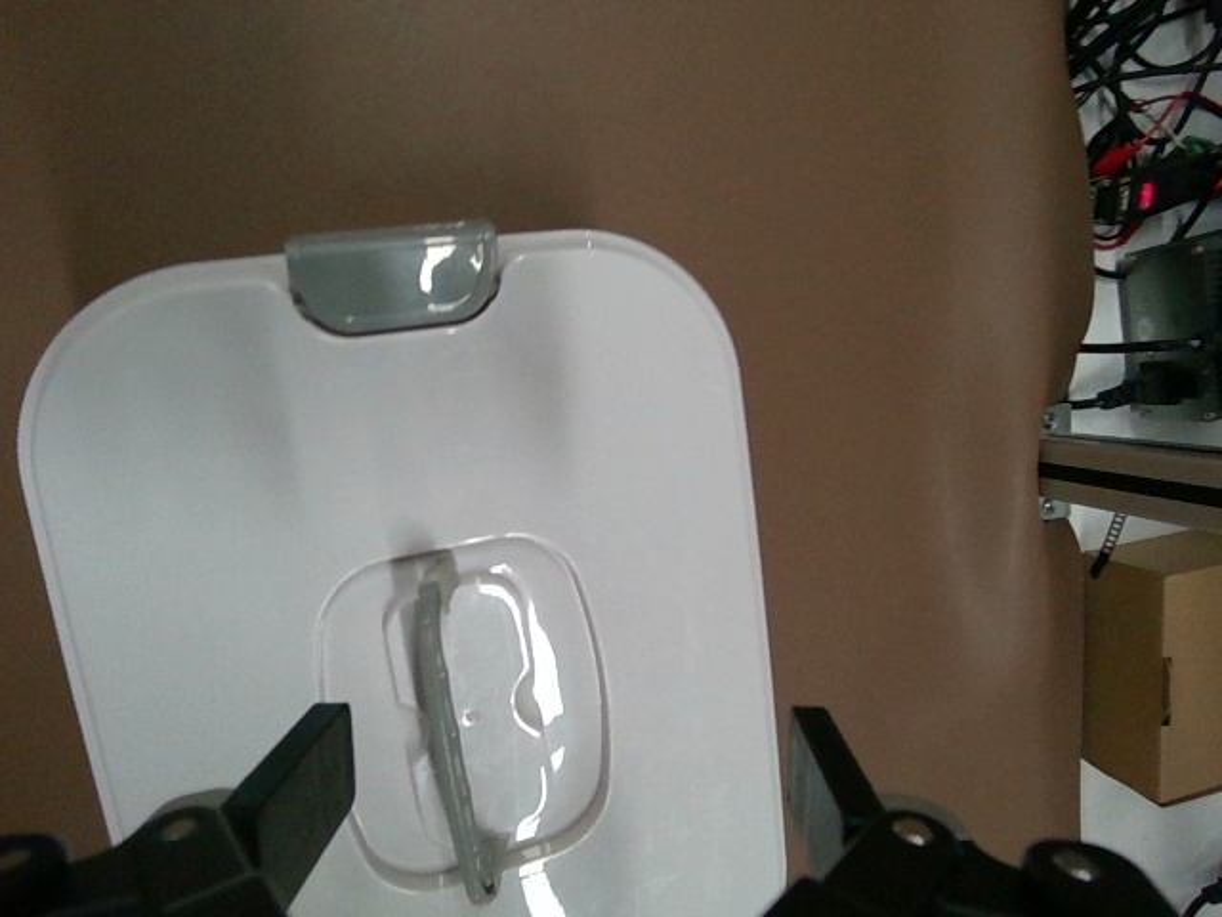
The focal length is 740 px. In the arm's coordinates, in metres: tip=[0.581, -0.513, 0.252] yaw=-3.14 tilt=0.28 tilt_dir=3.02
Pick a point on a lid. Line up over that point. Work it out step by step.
Lid: at (472, 530)
Spot straight below the gripper: (507, 607)
Gap right in the picture: about -0.012 m
Gap up in the picture: about 0.029 m
Picture right, in the arm's axes = (cos(yaw), sin(yaw)) = (cos(-3.14), sin(-3.14)) = (-1.000, -0.002)
Picture up, in the arm's axes = (-sin(yaw), cos(yaw)) = (0.002, -1.000)
Move = gap right * picture right + gap up * picture up = -0.012 * (-1.000, -0.002) + 0.029 * (0.002, -1.000) = (0.012, -0.029) m
Goal = tip + move = (0.581, -0.513) + (0.012, -0.029) = (0.593, -0.542) m
Distance to move = sqrt(0.012^2 + (-0.029)^2) = 0.031 m
Lined up already (within 0.02 m)? 0.031 >= 0.02, so no
